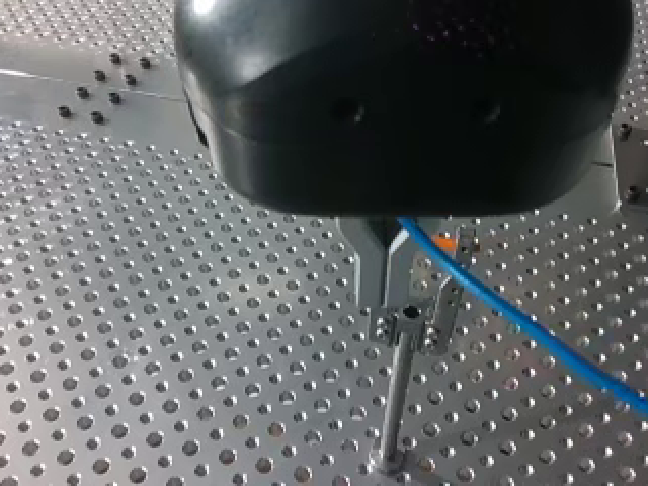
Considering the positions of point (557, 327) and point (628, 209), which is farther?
point (628, 209)

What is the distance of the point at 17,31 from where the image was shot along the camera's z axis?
627mm

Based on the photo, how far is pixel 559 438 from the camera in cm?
32.2

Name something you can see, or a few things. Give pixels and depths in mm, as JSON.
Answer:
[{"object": "upright post", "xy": [395, 395], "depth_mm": 267}, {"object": "small fork clip", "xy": [448, 294], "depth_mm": 214}]

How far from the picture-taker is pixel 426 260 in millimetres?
413

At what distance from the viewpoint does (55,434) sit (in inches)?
12.90

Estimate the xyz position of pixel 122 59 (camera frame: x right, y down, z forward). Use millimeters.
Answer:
(-189, -172, 589)

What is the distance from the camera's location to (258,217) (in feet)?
1.444

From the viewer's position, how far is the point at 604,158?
19.15 inches

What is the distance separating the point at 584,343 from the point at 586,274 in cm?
5.5

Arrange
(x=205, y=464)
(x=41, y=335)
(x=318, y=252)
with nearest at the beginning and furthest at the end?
(x=205, y=464) → (x=41, y=335) → (x=318, y=252)

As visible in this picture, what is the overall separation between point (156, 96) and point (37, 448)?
32.6cm

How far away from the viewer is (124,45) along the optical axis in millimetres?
609

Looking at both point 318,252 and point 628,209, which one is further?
point 628,209

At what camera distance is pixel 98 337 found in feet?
1.208

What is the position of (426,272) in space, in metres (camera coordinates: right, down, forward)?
(0.067, 0.019, 0.403)

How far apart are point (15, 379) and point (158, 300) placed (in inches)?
3.53

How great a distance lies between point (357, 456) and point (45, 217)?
0.279m
